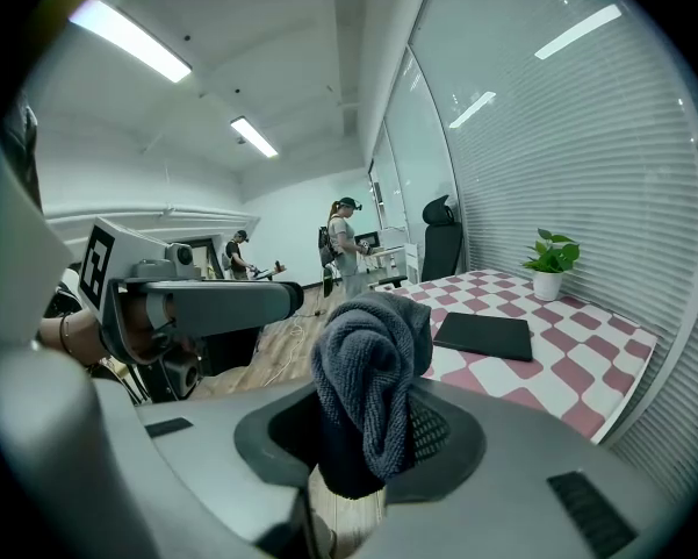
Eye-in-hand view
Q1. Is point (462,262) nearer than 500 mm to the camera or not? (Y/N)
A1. N

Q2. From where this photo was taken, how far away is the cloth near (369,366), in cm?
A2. 7 cm

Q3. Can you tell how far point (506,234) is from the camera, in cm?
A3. 62 cm

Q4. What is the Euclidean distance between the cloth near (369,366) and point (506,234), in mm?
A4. 939 mm

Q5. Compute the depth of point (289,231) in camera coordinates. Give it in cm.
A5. 402 cm

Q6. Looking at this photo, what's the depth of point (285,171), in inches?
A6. 145 in

